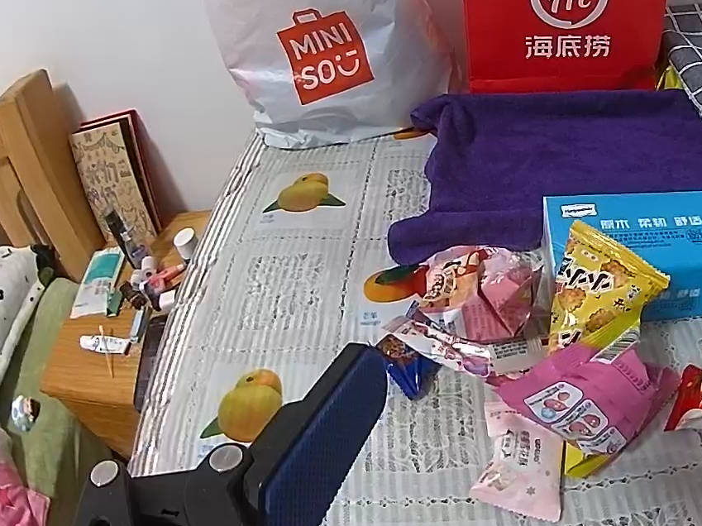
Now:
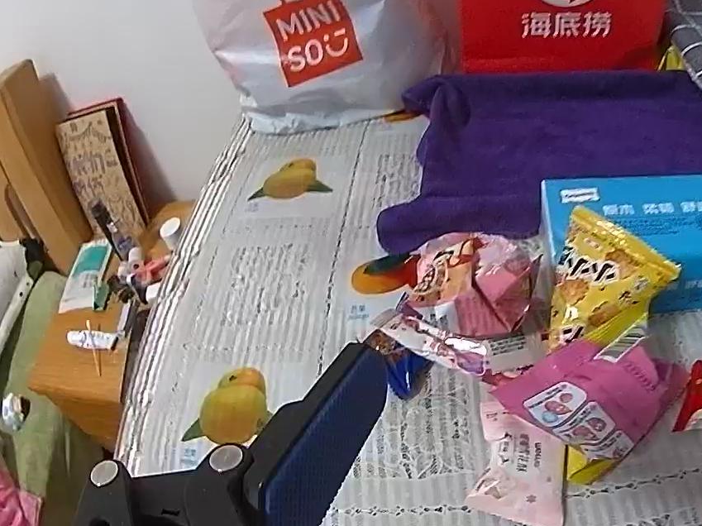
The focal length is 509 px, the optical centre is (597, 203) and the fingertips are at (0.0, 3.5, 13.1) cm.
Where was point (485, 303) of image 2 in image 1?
[490, 310]
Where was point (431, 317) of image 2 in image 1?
[439, 322]
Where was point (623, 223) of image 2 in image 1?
[619, 236]
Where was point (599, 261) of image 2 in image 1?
[596, 272]
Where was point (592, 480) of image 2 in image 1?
[588, 475]
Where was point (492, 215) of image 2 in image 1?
[496, 228]
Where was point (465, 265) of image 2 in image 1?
[471, 275]
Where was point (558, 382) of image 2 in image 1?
[556, 382]
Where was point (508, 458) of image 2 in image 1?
[510, 453]
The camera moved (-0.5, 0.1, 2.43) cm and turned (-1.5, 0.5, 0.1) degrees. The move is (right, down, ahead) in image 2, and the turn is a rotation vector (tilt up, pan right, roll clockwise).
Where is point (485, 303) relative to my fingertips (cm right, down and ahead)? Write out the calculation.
Same point in image 1: (490, 310)
Lens distortion: small
With the camera's turn undone = (490, 310) rotated by (1.5, -0.5, -0.1) degrees = (486, 297)
Parallax in y = 297 - 303 = -6 px, too small to triangulate
Depth by eye: about 27.7 cm
Right of the camera: about -6.3 cm
Down from the camera: about 5.6 cm
From the fingertips = (right, down, depth) - fingertips = (-6.3, 5.6, 27.7) - (0.0, 3.5, 13.1) = (-6.3, 2.1, 14.6) cm
Between the fingers? no
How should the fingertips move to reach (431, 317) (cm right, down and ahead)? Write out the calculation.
Same point in image 1: (439, 322)
Lens distortion: small
With the camera's turn undone = (439, 322) rotated by (1.5, -0.5, -0.1) degrees = (435, 309)
Parallax in y = 309 - 317 = -8 px, too small to triangulate
Depth by eye: about 26.5 cm
Right of the camera: about -9.2 cm
Down from the camera: about 6.3 cm
From the fingertips = (right, down, depth) - fingertips = (-9.2, 6.3, 26.5) - (0.0, 3.5, 13.1) = (-9.2, 2.8, 13.4) cm
Between the fingers? no
